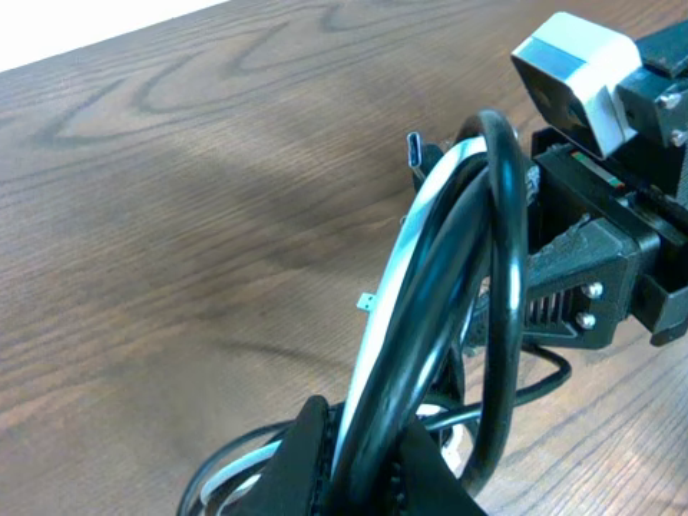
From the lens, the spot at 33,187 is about 43 centimetres away.
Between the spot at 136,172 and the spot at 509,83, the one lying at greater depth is the spot at 509,83.
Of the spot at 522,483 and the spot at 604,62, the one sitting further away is the spot at 522,483.
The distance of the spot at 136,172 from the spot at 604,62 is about 42 centimetres.
